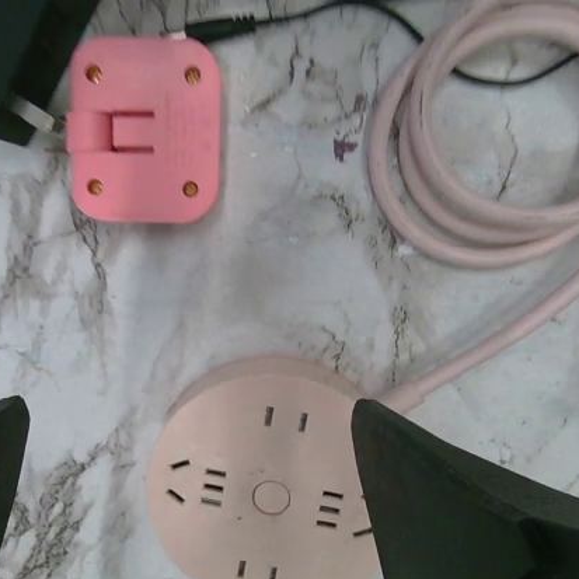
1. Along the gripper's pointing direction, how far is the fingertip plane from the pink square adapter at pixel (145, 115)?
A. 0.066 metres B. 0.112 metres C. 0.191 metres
B
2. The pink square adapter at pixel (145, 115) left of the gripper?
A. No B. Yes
B
